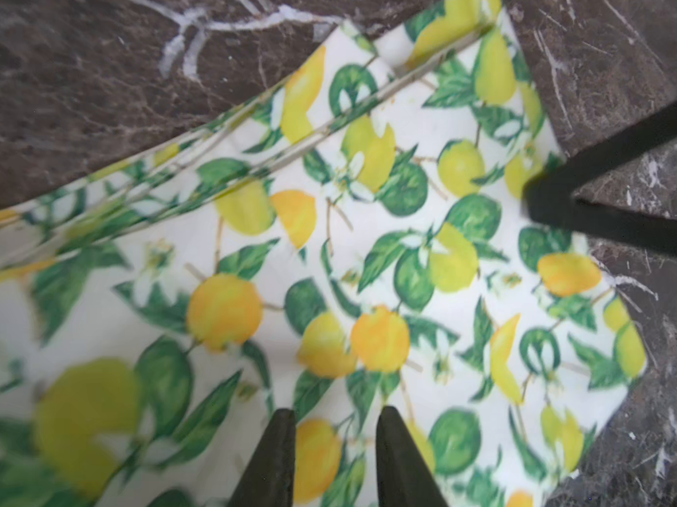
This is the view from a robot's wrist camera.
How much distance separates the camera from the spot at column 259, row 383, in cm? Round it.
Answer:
I'd estimate 11 cm.
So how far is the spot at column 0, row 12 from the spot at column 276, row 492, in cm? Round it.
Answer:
Somewhere around 16 cm.
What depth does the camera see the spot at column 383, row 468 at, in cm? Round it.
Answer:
I'd say 8 cm.
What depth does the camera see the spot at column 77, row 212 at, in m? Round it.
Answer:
Its depth is about 0.11 m.
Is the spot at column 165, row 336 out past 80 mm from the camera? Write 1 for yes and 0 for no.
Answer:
1
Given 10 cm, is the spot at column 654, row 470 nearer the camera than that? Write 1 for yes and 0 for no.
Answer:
0
